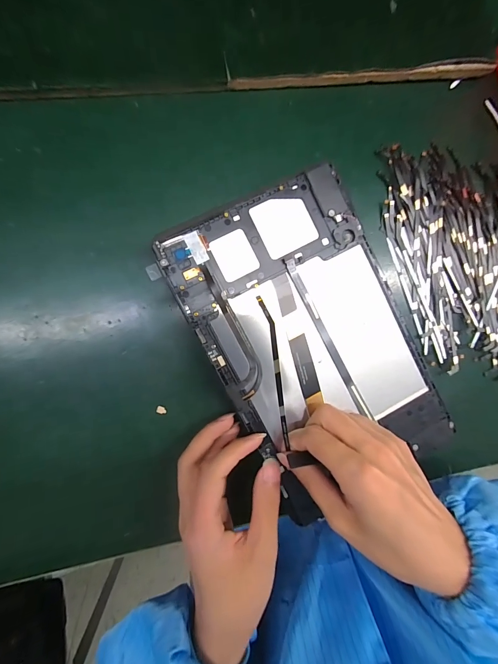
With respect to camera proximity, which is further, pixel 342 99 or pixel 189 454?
pixel 342 99

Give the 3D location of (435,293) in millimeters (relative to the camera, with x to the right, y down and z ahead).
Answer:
(166, -34, 278)

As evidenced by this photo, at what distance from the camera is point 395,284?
0.273 m

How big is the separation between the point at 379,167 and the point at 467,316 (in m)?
0.154

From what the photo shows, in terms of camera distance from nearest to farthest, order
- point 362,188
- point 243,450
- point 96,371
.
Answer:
1. point 243,450
2. point 96,371
3. point 362,188

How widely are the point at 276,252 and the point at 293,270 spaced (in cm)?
1.9

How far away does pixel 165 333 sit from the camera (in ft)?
0.810

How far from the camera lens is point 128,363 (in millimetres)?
245

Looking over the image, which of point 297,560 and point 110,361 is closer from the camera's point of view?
point 110,361

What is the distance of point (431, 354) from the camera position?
0.278 meters

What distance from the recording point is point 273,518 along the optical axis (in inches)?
8.53

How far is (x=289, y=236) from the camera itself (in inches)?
9.27

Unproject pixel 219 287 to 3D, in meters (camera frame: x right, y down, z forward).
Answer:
(-0.022, -0.033, 0.226)

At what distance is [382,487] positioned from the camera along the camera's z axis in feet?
0.588

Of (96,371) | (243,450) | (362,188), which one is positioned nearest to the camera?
(243,450)

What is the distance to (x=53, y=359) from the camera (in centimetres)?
23.5

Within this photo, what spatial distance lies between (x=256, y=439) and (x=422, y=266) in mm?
207

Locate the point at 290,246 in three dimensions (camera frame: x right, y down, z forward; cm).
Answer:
(3.1, -6.4, 23.5)

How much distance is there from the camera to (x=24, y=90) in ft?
0.722

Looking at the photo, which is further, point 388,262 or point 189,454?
point 388,262

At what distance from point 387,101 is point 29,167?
0.971ft

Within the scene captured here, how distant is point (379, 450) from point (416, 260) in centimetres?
17.2

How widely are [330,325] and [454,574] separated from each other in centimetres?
16.7
